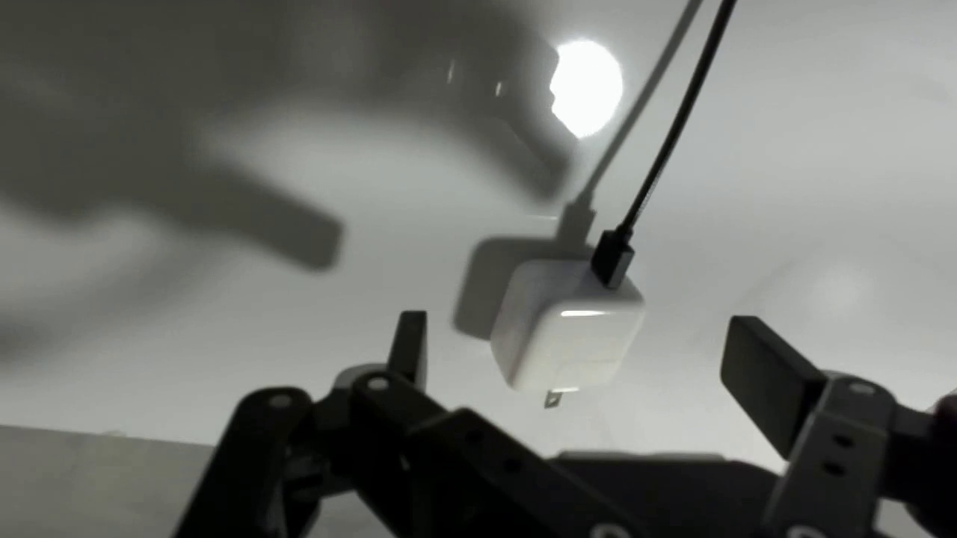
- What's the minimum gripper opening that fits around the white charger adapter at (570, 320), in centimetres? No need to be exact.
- 5 cm
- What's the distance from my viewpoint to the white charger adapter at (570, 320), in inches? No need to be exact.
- 7 in
